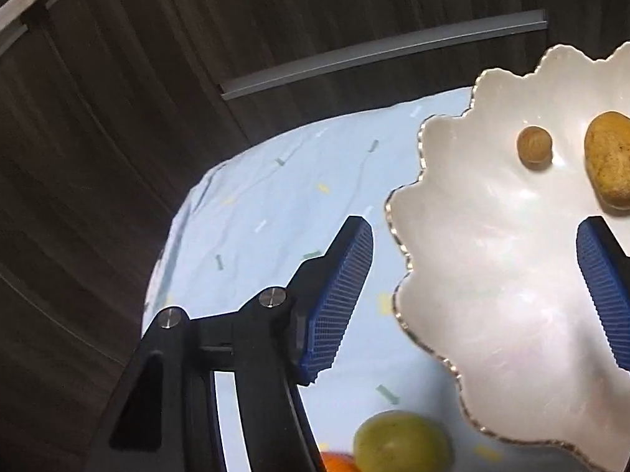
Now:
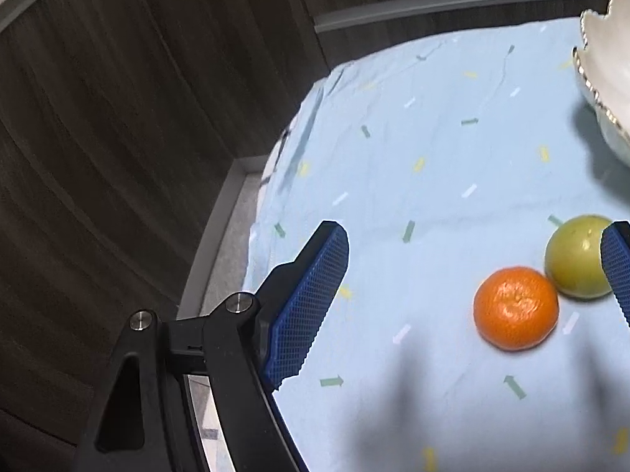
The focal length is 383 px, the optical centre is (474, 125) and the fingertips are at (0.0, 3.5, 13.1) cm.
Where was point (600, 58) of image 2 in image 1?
[453, 172]
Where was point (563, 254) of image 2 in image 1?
[366, 455]
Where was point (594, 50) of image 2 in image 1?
[441, 166]
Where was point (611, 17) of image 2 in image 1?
[474, 111]
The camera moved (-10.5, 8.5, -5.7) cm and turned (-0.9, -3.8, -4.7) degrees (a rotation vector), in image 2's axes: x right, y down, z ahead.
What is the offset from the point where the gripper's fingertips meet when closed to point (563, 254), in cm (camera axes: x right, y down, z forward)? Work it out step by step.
In image 1: (366, 455)
Lens distortion: too large to triangulate
Depth by eye: about 18.8 cm
Right of the camera: about 4.6 cm
Down from the camera: about 6.7 cm
From the fingertips = (right, down, depth) - fingertips = (4.6, 6.7, 18.8) - (0.0, 3.5, 13.1) = (4.6, 3.2, 5.7) cm
Would closing now pinch that exact spot? no
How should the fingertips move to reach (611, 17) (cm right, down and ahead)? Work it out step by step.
In image 1: (474, 111)
Lens distortion: too large to triangulate
Depth by eye: about 31.9 cm
Right of the camera: about 12.3 cm
Down from the camera: about -9.7 cm
From the fingertips = (right, down, depth) - fingertips = (12.3, -9.7, 31.9) - (0.0, 3.5, 13.1) = (12.3, -13.2, 18.8) cm
Would closing now pinch that exact spot? no
